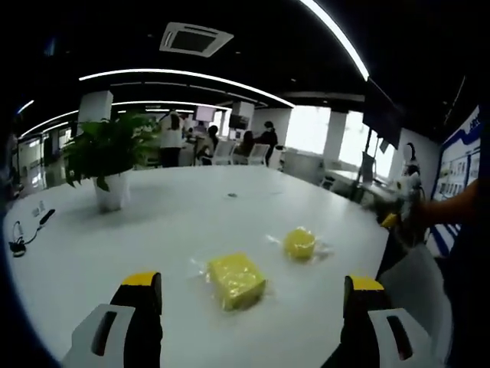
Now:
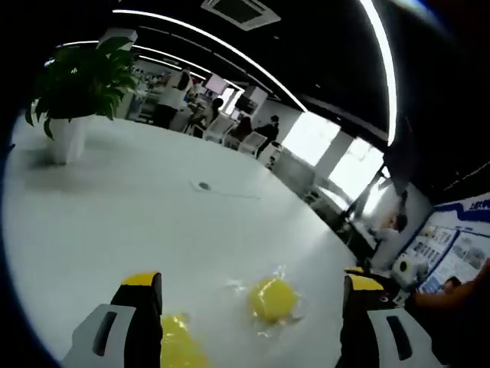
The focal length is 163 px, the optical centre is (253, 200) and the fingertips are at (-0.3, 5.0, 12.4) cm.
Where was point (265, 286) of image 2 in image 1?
[292, 234]
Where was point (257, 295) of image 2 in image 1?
[288, 242]
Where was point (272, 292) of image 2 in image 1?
[296, 237]
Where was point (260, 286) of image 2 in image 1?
[289, 235]
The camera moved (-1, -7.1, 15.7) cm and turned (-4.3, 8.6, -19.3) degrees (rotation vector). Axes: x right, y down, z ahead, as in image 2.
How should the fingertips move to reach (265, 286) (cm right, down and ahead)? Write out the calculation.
In image 1: (292, 234)
Lens distortion: too large to triangulate
Depth by eye ≈ 24.4 cm
Right of the camera ≈ 2.0 cm
Down from the camera ≈ 14.2 cm
From the fingertips = (right, down, depth) - fingertips = (2.0, 14.2, 24.4) - (-0.3, 5.0, 12.4) = (2.3, 9.2, 12.0) cm
Between the fingers? no
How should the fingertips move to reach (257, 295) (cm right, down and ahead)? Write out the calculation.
In image 1: (288, 242)
Lens distortion: too large to triangulate
Depth by eye ≈ 22.9 cm
Right of the camera ≈ 0.7 cm
Down from the camera ≈ 15.2 cm
From the fingertips = (right, down, depth) - fingertips = (0.7, 15.2, 22.9) - (-0.3, 5.0, 12.4) = (1.0, 10.2, 10.5) cm
Between the fingers? no
